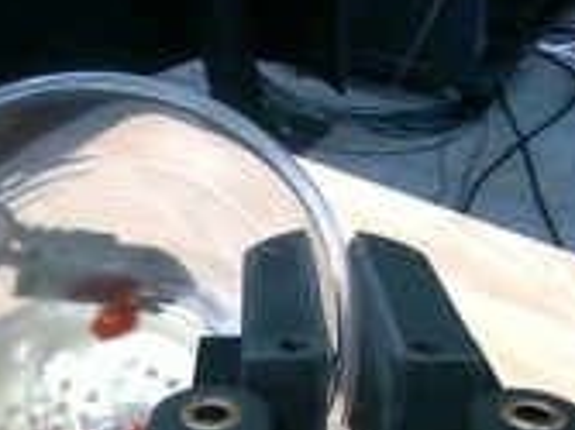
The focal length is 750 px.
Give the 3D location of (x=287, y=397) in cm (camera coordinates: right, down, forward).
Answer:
(0.0, 1.9, 7.6)

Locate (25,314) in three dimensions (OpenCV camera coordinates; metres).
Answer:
(-0.057, 0.022, 0.158)

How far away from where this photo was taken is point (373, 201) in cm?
54.5

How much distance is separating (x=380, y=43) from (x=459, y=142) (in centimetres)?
27.8

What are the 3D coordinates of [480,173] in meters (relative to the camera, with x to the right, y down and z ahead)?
(0.394, -0.082, 1.568)

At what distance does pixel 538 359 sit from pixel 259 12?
128.4 cm

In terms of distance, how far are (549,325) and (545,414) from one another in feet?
1.273

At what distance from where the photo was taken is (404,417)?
0.078m

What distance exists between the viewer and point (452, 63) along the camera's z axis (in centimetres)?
162.1

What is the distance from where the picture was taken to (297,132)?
1.763m

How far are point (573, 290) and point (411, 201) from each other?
0.131 m

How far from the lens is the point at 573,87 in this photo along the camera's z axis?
5.876 ft

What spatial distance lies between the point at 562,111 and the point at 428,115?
29.9 centimetres

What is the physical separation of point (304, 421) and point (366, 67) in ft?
5.359

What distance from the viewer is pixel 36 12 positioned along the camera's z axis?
138.5 centimetres

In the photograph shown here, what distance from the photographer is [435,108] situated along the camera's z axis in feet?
5.649

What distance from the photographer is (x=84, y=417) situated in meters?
0.156

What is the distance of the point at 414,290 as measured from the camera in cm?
9.0
